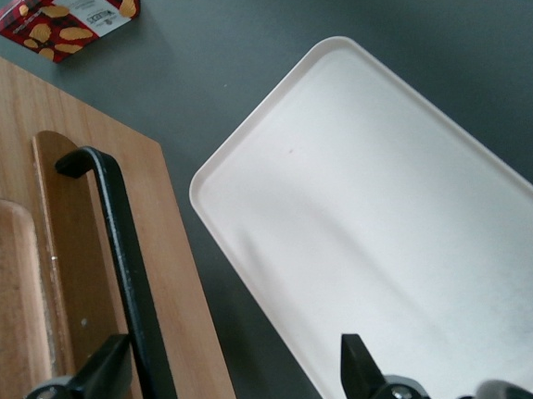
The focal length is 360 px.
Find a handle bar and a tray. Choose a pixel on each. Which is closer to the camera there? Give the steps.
Handle bar: at (125, 246), depth: about 15.2 cm
Tray: at (389, 200), depth: about 35.8 cm
Depths: 15.2 < 35.8
Answer: handle bar
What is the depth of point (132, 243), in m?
0.16
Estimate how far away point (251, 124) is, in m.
0.44
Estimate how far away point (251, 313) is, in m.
0.41
